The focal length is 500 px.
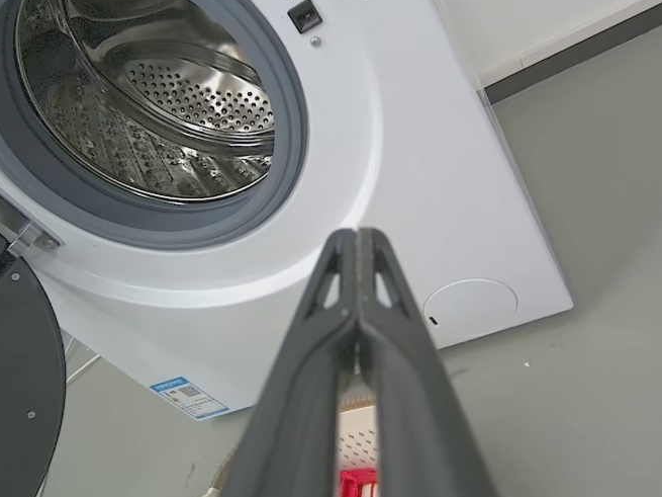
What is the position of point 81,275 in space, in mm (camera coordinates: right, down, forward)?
(-309, 33, 629)

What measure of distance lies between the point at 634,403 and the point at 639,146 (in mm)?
423

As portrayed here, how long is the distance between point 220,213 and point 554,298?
1.326ft

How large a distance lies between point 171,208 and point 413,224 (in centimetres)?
30.8

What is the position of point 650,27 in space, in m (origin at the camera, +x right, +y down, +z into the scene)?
(0.615, -0.424, 0.908)

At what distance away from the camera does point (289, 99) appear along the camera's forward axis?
449mm

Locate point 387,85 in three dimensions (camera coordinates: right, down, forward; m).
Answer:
(0.047, -0.138, 0.415)

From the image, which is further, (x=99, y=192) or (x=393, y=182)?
(x=99, y=192)

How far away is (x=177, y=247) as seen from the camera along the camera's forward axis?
594mm

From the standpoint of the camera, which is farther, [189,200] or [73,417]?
[73,417]

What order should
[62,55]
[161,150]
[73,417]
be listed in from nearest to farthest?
[62,55], [161,150], [73,417]

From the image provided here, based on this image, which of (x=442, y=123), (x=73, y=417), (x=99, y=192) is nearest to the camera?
(x=442, y=123)

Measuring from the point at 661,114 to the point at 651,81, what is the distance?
10.1 centimetres

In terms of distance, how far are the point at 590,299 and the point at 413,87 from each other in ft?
1.30

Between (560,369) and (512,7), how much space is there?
2.242 ft

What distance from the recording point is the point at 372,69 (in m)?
0.41

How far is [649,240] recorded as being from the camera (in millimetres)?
640

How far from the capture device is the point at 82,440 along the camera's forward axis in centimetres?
105.7

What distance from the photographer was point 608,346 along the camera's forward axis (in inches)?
22.94

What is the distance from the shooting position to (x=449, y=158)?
1.514 feet

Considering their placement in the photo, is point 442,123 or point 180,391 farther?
point 180,391

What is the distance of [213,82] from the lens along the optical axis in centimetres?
83.8

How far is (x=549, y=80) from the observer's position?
0.99 meters
